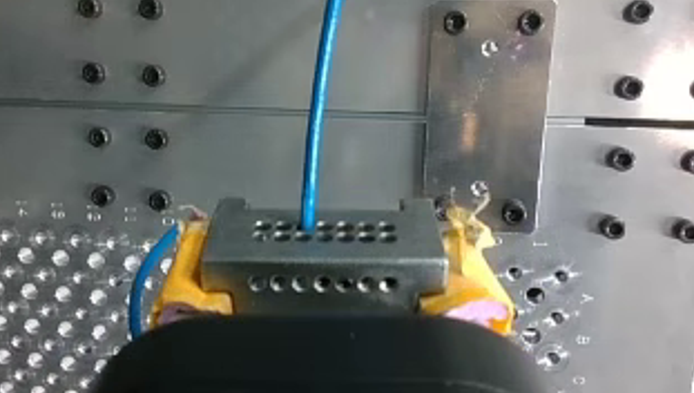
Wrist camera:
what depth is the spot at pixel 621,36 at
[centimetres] Around 30.3 centimetres.
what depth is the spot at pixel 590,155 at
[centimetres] Around 31.2 centimetres.
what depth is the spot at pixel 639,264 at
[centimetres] Around 31.8 centimetres.
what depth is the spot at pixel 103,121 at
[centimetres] Around 35.0 centimetres.
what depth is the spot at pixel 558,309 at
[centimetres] Around 32.8 centimetres.
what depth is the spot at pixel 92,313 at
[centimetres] Around 37.3 centimetres.
